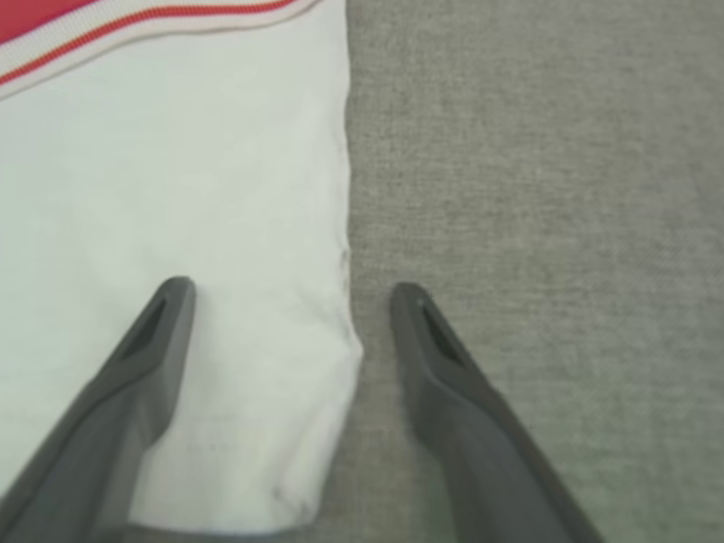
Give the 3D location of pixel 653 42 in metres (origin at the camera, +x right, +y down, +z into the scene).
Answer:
(0.079, -0.062, 0.144)

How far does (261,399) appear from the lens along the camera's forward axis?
0.086 metres

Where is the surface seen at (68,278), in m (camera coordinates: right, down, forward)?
(-0.060, 0.001, 0.095)

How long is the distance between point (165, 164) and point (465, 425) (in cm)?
8.1

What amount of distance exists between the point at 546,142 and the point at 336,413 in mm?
81

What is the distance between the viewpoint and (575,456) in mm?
89

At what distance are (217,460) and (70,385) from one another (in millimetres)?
32

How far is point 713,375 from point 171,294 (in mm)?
101

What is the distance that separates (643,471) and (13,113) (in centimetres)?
14.7

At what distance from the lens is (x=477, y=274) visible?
10.4 cm

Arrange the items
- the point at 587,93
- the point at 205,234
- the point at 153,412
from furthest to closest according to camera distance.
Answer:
the point at 587,93 > the point at 205,234 > the point at 153,412

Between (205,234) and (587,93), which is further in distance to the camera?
(587,93)

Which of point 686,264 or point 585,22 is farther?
point 585,22

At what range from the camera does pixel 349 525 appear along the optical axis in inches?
3.18

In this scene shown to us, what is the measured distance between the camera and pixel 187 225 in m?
0.100

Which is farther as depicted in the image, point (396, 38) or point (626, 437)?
point (396, 38)

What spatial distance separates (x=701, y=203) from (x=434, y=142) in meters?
0.059

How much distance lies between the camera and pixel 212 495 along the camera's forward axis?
0.258 feet

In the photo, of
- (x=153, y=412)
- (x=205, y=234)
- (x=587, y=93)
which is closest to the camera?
(x=153, y=412)

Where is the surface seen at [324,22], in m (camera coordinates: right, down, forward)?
(-0.010, -0.065, 0.129)

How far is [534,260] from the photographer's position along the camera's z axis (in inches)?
4.19

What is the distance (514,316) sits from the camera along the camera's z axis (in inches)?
3.95

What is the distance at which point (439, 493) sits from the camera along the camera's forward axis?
0.277 ft
